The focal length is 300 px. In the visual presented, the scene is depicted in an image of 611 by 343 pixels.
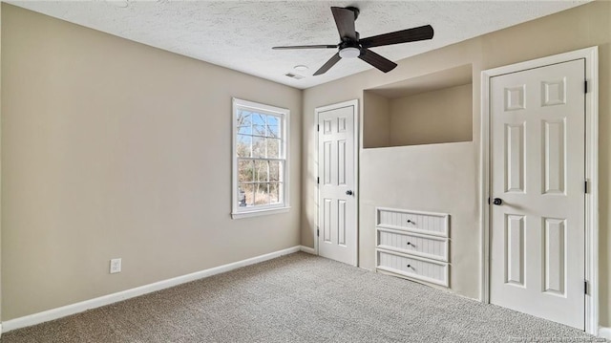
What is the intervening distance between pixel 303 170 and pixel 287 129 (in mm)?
682

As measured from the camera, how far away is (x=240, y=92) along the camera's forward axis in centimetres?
387

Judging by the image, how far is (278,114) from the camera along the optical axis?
4.38 metres

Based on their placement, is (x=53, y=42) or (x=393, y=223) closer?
(x=53, y=42)

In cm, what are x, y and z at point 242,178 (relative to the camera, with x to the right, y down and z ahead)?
(-84, 9, 398)

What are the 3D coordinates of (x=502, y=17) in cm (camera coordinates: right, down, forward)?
(168, -131, 252)

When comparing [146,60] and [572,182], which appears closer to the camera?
[572,182]

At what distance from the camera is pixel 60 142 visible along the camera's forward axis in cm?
253

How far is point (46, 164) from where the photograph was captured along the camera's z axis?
2461 millimetres

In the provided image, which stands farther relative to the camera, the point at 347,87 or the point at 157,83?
the point at 347,87

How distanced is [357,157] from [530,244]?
2.03m

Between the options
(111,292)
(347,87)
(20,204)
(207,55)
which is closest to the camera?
(20,204)

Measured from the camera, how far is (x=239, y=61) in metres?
3.50

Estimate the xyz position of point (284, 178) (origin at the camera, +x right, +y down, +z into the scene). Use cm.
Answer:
(-31, 10, 447)

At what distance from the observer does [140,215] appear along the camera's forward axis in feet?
9.84

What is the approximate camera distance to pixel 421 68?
3.30m

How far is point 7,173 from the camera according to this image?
2.29 meters

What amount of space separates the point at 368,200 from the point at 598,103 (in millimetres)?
2288

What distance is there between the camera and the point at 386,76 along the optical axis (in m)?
3.61

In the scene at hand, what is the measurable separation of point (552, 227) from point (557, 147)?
2.18 feet

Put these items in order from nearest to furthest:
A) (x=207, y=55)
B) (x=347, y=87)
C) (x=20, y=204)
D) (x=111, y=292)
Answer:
(x=20, y=204) → (x=111, y=292) → (x=207, y=55) → (x=347, y=87)

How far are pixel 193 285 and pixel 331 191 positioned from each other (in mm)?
2117

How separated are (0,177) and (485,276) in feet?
13.7
